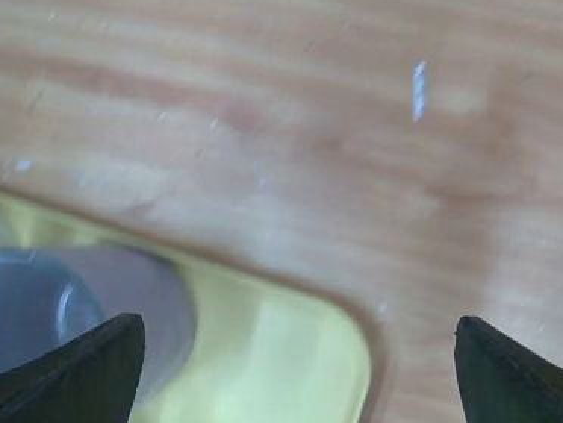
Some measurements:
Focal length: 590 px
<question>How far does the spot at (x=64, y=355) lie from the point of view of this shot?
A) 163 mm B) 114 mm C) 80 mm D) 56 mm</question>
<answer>B)</answer>
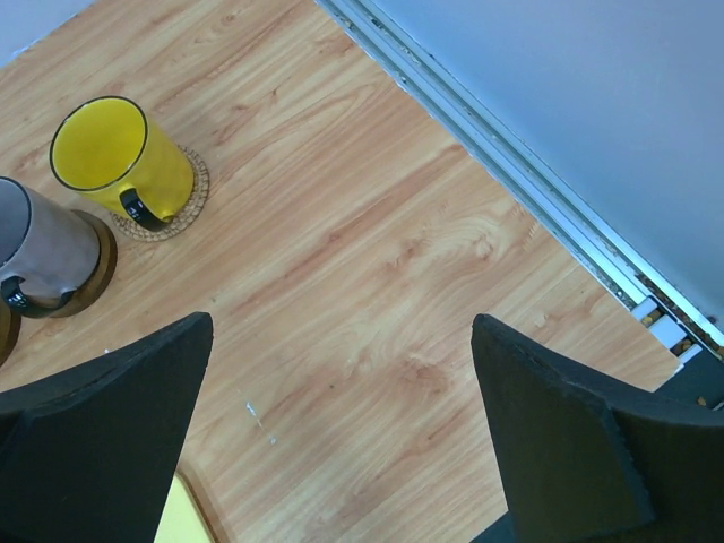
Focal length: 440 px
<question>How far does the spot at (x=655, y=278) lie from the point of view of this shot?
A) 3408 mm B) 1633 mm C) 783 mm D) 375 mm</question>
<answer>D)</answer>
